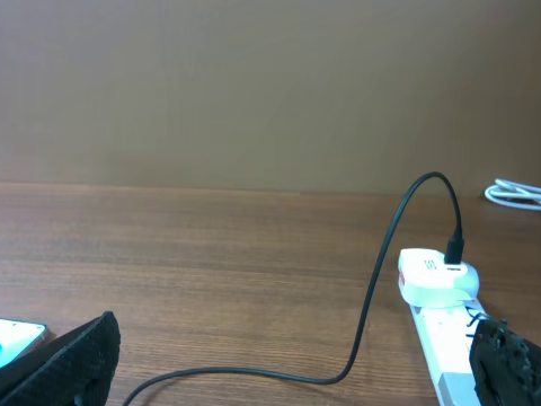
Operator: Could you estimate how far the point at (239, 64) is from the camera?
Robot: about 56.5 centimeters
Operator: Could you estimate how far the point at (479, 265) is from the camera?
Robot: about 43.5 centimeters
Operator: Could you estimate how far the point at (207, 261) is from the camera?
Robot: about 45.5 centimeters
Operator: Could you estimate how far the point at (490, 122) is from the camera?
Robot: about 56.4 centimeters
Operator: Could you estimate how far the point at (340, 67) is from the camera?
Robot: about 55.2 centimeters
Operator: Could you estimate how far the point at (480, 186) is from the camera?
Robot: about 61.2 centimeters
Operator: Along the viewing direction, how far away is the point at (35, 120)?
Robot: about 63.7 centimeters
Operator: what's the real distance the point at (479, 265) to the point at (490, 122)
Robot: about 26.3 centimeters
